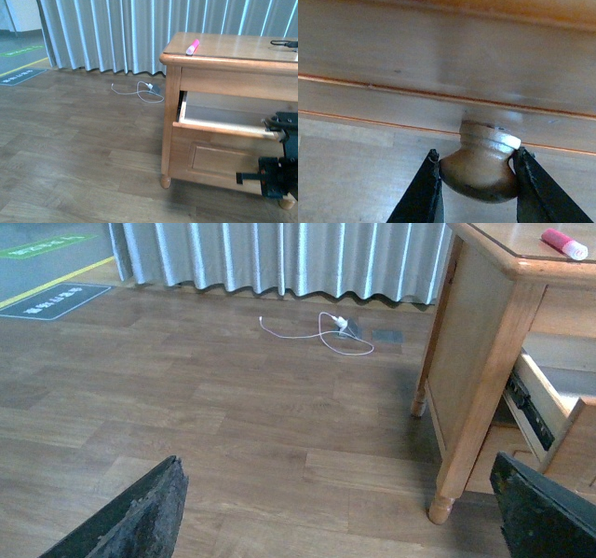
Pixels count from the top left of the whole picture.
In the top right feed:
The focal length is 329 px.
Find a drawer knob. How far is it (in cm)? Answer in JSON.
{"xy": [480, 165], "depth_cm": 8.7}
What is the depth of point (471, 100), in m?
0.082
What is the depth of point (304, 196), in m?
0.422
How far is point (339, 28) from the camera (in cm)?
6.1
